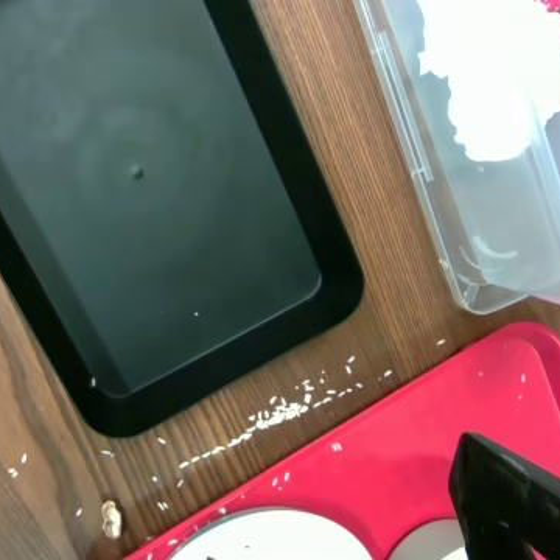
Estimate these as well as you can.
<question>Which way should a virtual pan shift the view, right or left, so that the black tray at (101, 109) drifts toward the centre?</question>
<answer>left</answer>
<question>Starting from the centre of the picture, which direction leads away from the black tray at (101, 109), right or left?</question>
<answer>right</answer>
